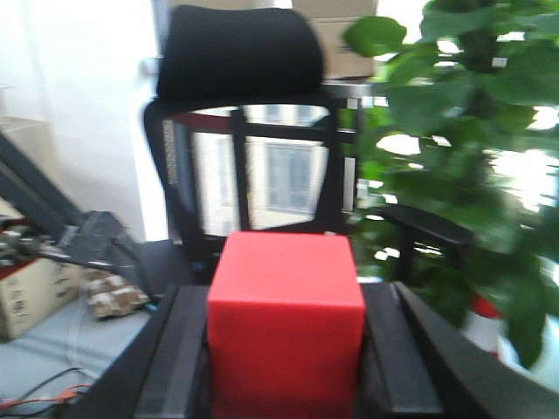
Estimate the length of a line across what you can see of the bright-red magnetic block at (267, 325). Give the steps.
Real size ≈ 3.0 cm
Opposite edges: (208, 325), (362, 325)
Size in the image = 362 - 208 = 154 px
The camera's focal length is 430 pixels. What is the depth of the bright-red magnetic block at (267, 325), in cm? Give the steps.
Distance from the camera = focal length × real size / size in the image = 430 × 3.0 / 154 = 8.4 cm
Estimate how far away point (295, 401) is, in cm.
9.0
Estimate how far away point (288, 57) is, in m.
0.963
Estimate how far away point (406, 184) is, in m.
1.048
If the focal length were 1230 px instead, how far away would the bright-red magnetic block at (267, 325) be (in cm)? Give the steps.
Distance from the camera = focal length × real size / size in the image = 1230 × 3.0 / 154 = 24.0 cm
